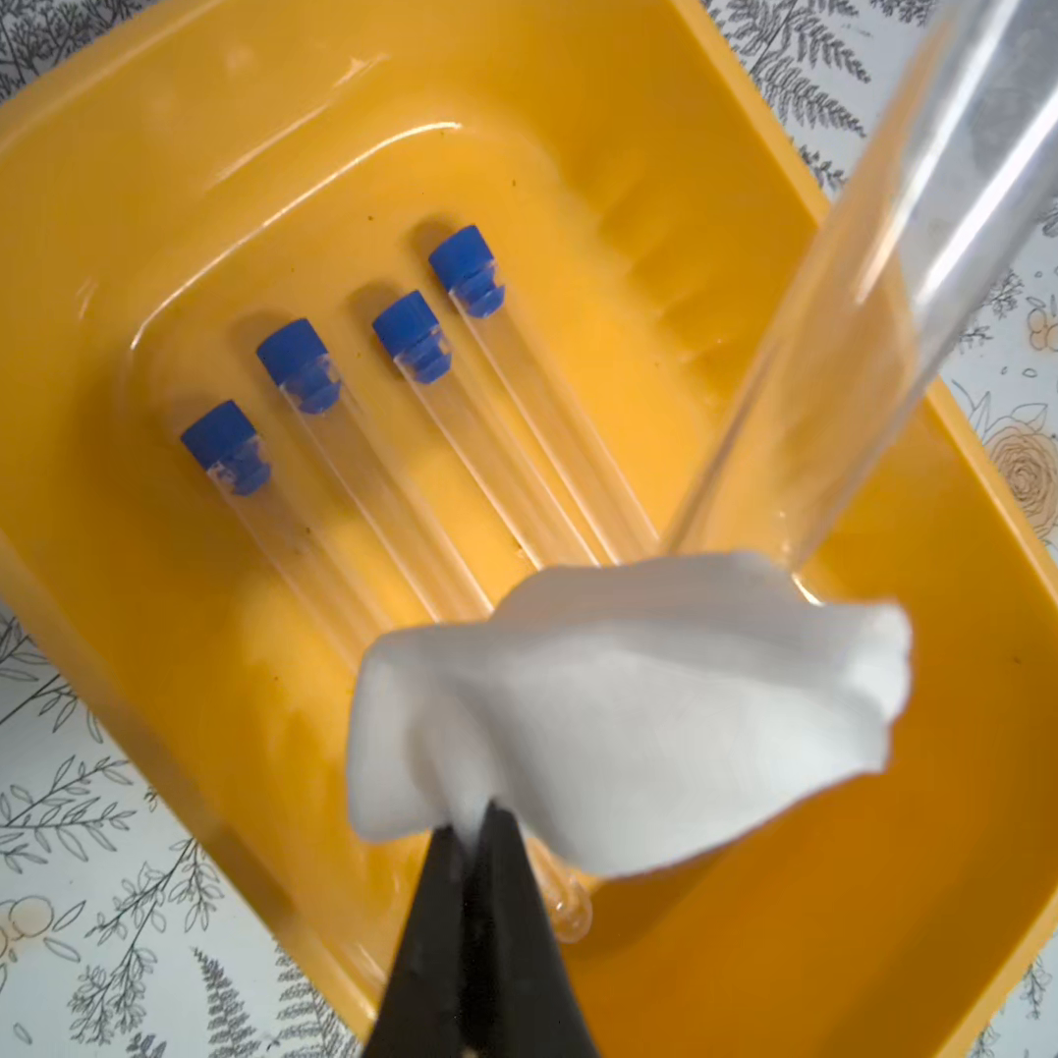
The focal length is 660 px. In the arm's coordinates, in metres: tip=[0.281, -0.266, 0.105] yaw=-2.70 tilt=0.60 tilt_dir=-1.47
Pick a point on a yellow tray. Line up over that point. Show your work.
Yellow tray: at (459, 53)
Spot straight below the gripper: (393, 693)
Gap right in the picture ≈ 0.011 m
Gap up in the picture ≈ 0.151 m
Picture right, in the arm's axes = (cos(yaw), sin(yaw)) = (cos(-2.70), sin(-2.70)) = (-0.904, -0.427)
Picture up, in the arm's axes = (-sin(yaw), cos(yaw)) = (0.427, -0.904)
Move = gap right · picture right + gap up · picture up = 0.011 · (-0.904, -0.427) + 0.151 · (0.427, -0.904) = (0.055, -0.141) m
Goal = tip + move = (0.281, -0.266) + (0.055, -0.141) = (0.336, -0.407) m
Length of the move = √(0.055² + (-0.141)²) = 0.151 m
Lined up before moving (within 0.02 m)? 0.151 ≥ 0.02, so no
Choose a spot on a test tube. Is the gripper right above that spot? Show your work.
Test tube: at (466, 261)
Spot straight below the gripper: (393, 693)
Gap right in the picture ≈ 0.015 m
Gap up in the picture ≈ 0.106 m
Picture right, in the arm's axes = (cos(yaw), sin(yaw)) = (cos(-2.70), sin(-2.70)) = (-0.904, -0.427)
Picture up, in the arm's axes = (-sin(yaw), cos(yaw)) = (0.427, -0.904)
Move = gap right · picture right + gap up · picture up = 0.015 · (-0.904, -0.427) + 0.106 · (0.427, -0.904) = (0.032, -0.102) m
Goal = tip + move = (0.281, -0.266) + (0.032, -0.102) = (0.313, -0.368) m
Length of the move = √(0.032² + (-0.102)²) = 0.107 m
Lined up (within 0.02 m)? 0.107 ≥ 0.02, so no
